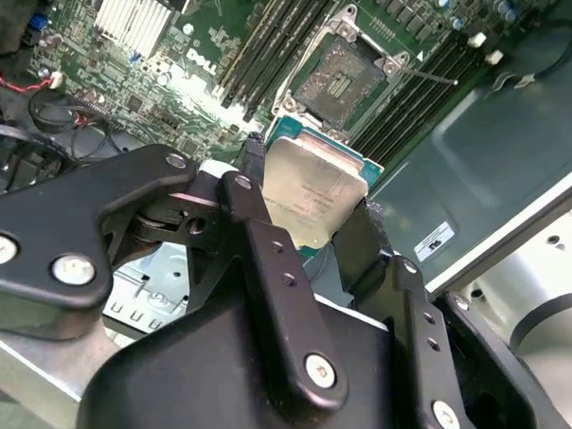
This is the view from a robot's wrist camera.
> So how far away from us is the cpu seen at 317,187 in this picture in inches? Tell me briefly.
Maybe 5.7 inches.
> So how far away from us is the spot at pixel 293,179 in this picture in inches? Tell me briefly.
Maybe 5.6 inches.
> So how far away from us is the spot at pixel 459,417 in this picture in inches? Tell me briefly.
Maybe 2.7 inches.
